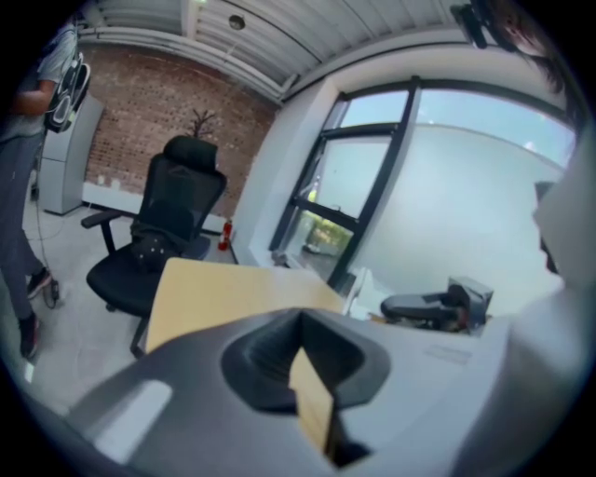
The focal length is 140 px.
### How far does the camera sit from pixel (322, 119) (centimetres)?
Roughly 132.8 cm

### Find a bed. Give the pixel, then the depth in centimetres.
No bed in this image

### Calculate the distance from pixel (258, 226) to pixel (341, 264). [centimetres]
Roughly 95.1 cm

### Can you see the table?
Yes

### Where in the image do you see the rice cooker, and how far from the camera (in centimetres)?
Can't see any rice cooker

